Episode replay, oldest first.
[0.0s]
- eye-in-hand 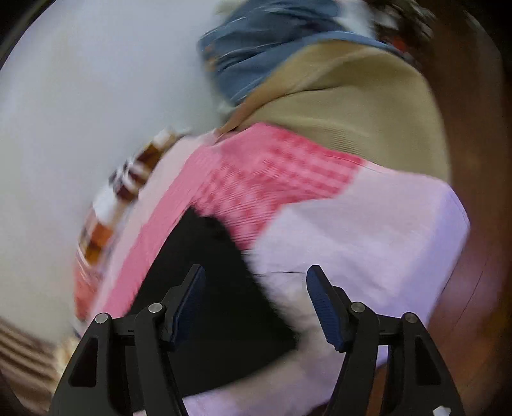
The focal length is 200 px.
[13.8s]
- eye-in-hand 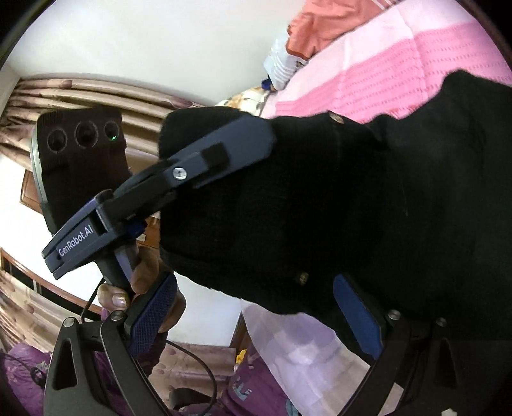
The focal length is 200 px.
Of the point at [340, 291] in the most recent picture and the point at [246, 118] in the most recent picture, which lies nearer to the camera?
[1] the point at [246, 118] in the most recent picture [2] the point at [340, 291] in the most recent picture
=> [1]
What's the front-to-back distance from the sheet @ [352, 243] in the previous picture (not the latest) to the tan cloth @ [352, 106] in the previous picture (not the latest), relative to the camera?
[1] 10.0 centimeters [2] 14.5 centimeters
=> [1]
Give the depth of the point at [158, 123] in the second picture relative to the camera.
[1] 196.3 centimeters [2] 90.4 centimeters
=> [2]
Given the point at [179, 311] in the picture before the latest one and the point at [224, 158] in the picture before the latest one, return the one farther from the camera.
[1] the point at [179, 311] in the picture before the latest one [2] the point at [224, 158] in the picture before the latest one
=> [2]
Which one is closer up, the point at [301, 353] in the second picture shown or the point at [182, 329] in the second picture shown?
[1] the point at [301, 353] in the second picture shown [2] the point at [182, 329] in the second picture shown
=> [1]
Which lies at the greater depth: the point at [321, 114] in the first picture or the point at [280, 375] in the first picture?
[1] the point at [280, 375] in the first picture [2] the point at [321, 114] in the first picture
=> [2]
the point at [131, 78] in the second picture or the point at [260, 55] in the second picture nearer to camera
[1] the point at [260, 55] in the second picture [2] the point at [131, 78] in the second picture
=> [1]
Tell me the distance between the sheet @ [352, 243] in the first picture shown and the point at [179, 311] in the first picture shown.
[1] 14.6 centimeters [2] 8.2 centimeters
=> [1]
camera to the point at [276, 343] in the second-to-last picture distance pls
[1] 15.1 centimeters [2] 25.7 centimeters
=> [1]
